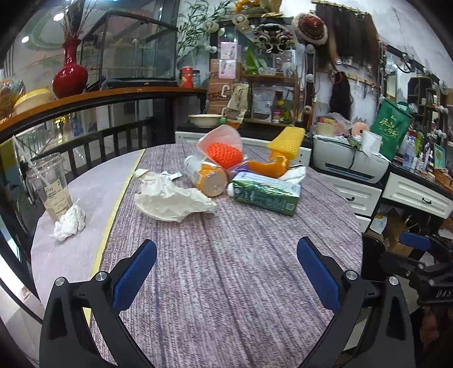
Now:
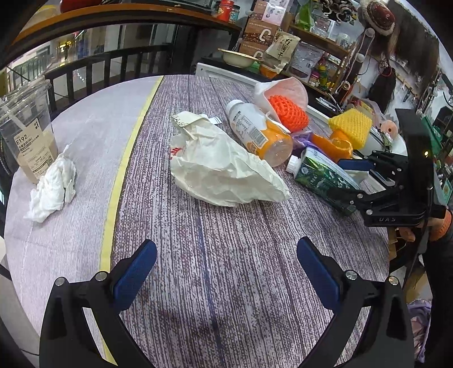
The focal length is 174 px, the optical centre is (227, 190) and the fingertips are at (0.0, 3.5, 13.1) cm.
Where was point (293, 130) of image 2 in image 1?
[228, 164]
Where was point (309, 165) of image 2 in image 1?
[238, 185]
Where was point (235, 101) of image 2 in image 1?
[189, 157]
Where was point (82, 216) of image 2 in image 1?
[88, 237]
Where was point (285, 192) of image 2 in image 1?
[205, 202]
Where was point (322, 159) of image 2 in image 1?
[250, 177]
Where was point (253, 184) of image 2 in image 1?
[180, 201]
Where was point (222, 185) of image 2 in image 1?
[164, 206]
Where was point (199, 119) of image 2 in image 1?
[146, 171]
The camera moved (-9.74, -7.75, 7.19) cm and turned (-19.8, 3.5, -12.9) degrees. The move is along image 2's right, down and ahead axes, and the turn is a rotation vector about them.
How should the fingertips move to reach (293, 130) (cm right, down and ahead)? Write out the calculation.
Match in image 1: (228, 164)
Lens distortion: too large to triangulate
Estimated depth ≈ 25.0 cm
Right of the camera ≈ 10.5 cm
Down from the camera ≈ -9.5 cm
From the fingertips = (right, down, depth) - fingertips = (10.5, -9.5, 25.0) - (0.0, 3.5, 13.1) = (10.5, -13.0, 11.9) cm
Would closing now pinch that exact spot? no
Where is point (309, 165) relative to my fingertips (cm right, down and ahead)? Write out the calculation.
Match in image 1: (238, 185)
Lens distortion: too large to triangulate
Estimated depth ≈ 22.2 cm
Right of the camera ≈ 11.5 cm
Down from the camera ≈ -3.5 cm
From the fingertips = (right, down, depth) - fingertips = (11.5, -3.5, 22.2) - (0.0, 3.5, 13.1) = (11.5, -7.0, 9.1) cm
Would closing now pinch that exact spot? no
